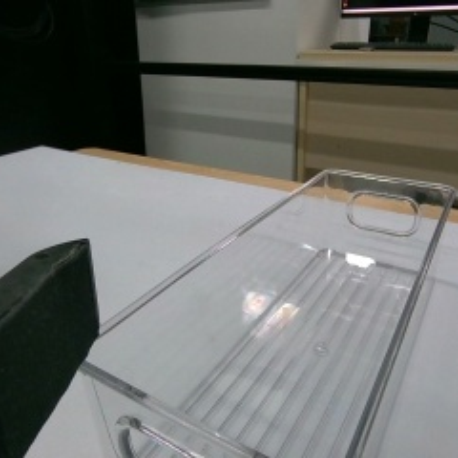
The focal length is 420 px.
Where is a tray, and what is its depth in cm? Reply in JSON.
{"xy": [243, 367], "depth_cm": 23.1}
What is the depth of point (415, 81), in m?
1.03
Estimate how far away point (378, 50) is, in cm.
140.7
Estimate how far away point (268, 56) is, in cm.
147.6
